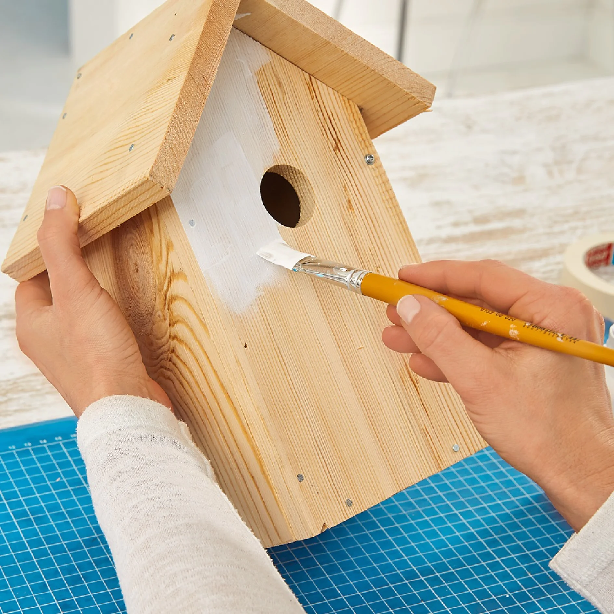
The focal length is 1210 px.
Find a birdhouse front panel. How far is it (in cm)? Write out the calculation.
Pixel: (275, 323)
Edge pixels: (231, 32), (331, 526)
Apparent size = sqrt((331 - 231)^2 + (526 - 32)^2) = 504 px
Actual size ≈ 27.0 cm
Depth = focal length * actual size / apparent size = 1210 * 27.0 / 504 = 64.8 cm
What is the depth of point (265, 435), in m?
0.619
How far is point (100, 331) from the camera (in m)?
0.637
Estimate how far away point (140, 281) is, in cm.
65.7
